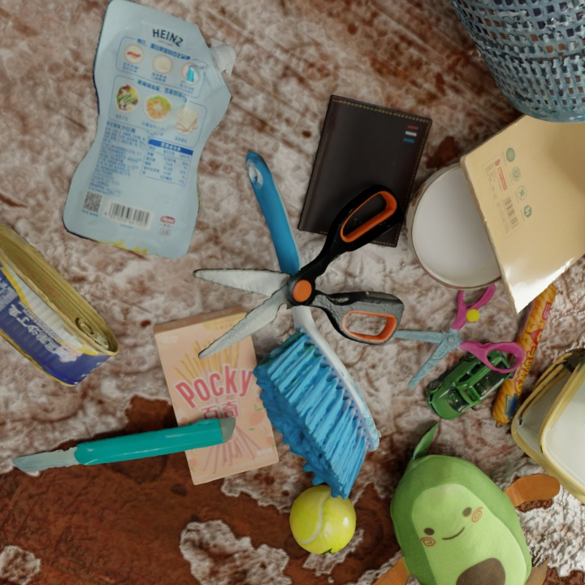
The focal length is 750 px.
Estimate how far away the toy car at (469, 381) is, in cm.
73.9
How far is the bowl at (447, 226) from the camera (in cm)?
67.2
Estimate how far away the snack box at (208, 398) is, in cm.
68.9
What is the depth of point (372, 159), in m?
0.655
